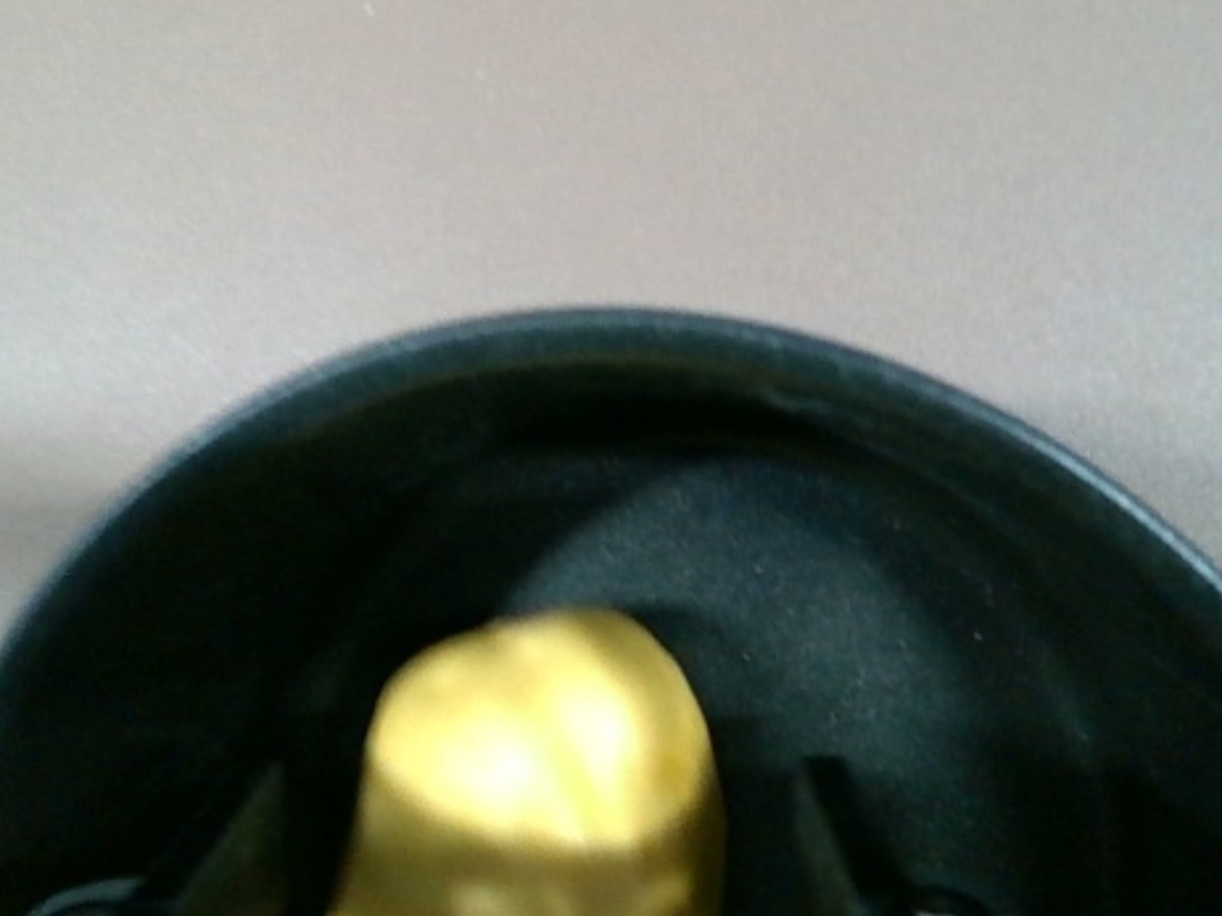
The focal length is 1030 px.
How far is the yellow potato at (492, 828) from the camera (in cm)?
15.9
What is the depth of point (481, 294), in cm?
20.0
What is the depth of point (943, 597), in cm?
17.6
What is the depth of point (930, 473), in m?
0.161
